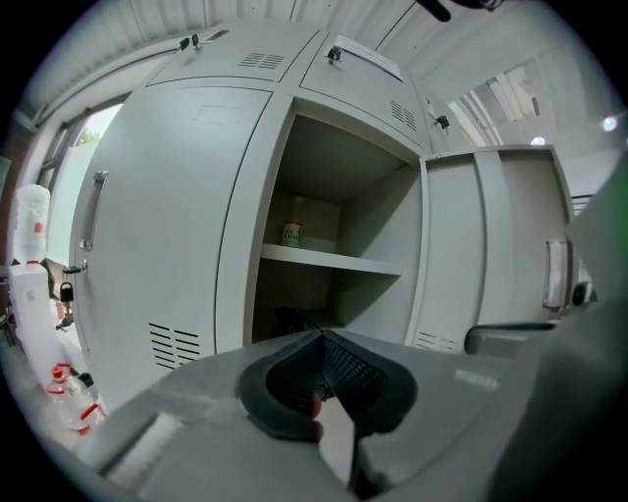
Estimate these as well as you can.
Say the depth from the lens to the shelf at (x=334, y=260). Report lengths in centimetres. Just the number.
23.2

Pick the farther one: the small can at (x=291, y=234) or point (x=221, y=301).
small can at (x=291, y=234)

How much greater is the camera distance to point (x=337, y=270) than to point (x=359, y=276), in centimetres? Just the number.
13.1

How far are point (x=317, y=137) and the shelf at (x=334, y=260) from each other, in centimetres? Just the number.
23.7

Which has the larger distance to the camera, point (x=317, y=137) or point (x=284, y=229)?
point (x=284, y=229)

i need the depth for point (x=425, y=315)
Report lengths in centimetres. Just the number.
19.9

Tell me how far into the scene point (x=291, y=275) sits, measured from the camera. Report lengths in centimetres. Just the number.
54.1

